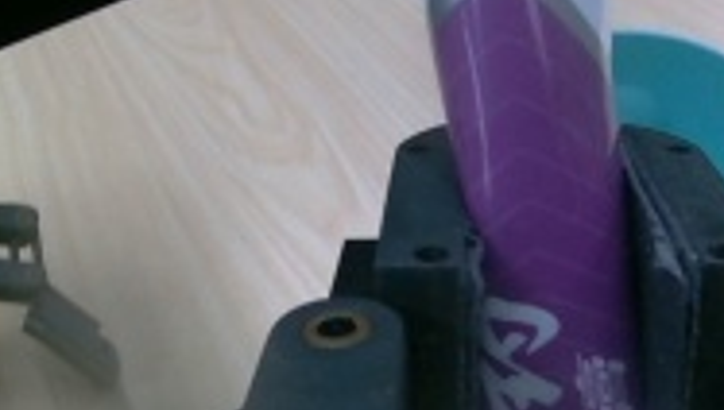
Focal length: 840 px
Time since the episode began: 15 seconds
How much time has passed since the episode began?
15 seconds
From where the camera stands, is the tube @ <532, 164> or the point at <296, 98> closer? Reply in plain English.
For the tube @ <532, 164> versus the point at <296, 98>, closer to the camera is the tube @ <532, 164>.
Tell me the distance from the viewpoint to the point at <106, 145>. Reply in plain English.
The distance between the lens and the point at <106, 145> is 45.0cm.
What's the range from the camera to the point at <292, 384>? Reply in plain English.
Looking through the camera, the point at <292, 384> is about 6.5cm away.
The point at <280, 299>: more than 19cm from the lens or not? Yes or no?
Yes
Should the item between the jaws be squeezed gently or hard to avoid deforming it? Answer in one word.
Gently
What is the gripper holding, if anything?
A purple tube
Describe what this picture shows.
A dark robotic gripper has a purple tube with pale lettering between its jaws above a light wood-grain surface, with a teal object partly visible behind and a grey object at the left edge.
